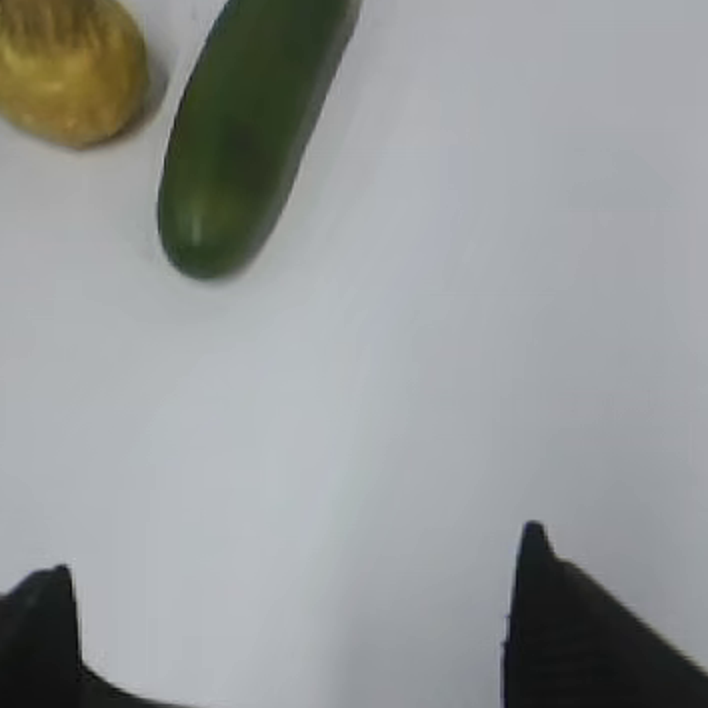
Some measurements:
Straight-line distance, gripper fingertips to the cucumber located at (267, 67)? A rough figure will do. 308 mm.
